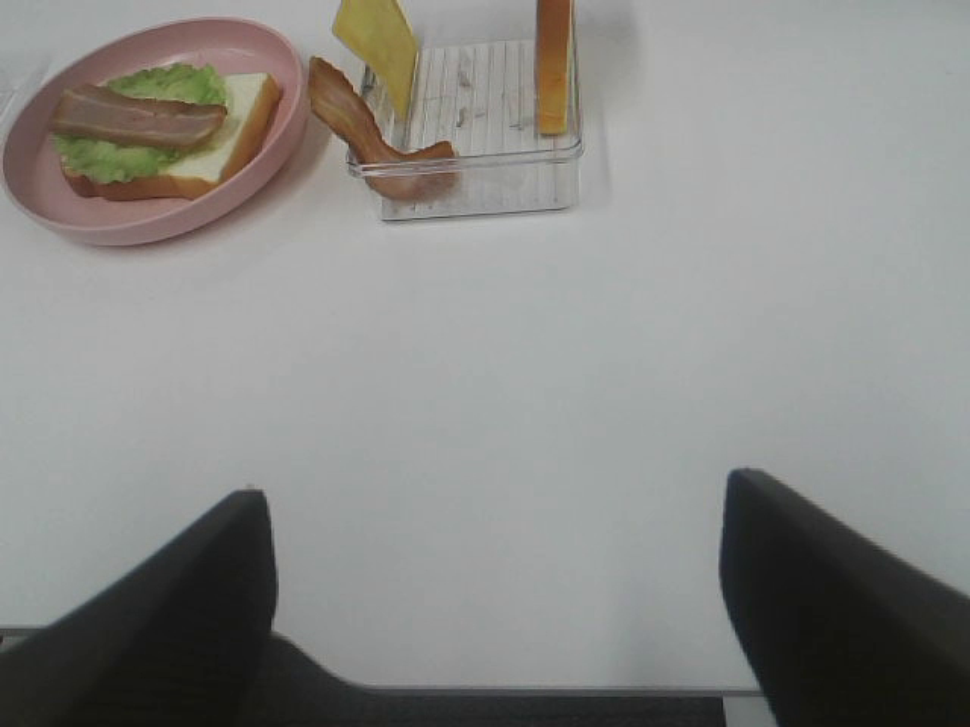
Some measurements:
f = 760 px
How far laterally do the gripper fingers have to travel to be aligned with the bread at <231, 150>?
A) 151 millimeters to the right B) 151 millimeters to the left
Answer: B) 151 millimeters to the left
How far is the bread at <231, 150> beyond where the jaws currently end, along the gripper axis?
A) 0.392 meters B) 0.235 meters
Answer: A) 0.392 meters
